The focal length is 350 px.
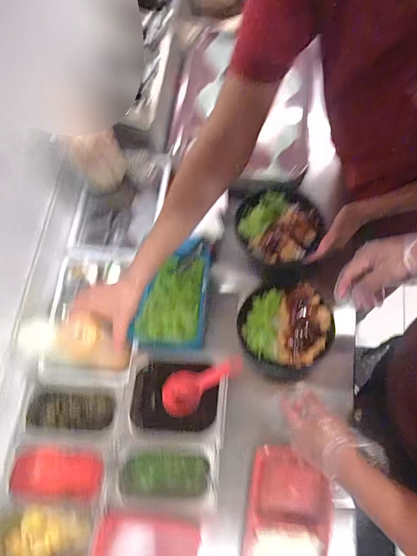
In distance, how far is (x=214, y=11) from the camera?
1214 millimetres

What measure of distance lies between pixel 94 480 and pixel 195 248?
45.2 cm

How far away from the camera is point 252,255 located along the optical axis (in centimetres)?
77.2

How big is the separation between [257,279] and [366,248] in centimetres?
33.1

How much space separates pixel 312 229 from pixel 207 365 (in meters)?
0.34

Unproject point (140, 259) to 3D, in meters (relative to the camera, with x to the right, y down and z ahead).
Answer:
(-0.092, -0.017, 0.570)

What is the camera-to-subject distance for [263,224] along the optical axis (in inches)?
30.27

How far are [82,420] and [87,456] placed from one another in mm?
75

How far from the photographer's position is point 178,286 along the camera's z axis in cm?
68.3

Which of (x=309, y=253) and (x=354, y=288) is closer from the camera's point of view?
(x=354, y=288)

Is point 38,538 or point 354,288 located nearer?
point 354,288

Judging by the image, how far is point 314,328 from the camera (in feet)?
2.03

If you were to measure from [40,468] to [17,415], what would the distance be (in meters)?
0.10

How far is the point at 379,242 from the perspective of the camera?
0.49 metres

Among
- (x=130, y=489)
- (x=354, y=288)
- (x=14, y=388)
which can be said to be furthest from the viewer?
(x=14, y=388)

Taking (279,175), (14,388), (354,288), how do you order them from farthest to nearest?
(279,175) > (14,388) > (354,288)

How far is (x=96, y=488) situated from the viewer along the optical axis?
1.902 feet

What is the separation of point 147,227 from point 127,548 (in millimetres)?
614

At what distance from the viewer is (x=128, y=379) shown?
0.64 m

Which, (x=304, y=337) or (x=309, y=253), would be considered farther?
(x=309, y=253)

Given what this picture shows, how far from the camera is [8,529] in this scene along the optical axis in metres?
0.57

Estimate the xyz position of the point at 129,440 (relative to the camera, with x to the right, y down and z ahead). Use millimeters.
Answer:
(-129, 286, 592)

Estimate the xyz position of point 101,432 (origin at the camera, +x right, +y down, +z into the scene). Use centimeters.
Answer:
(-17.8, 27.8, 61.4)
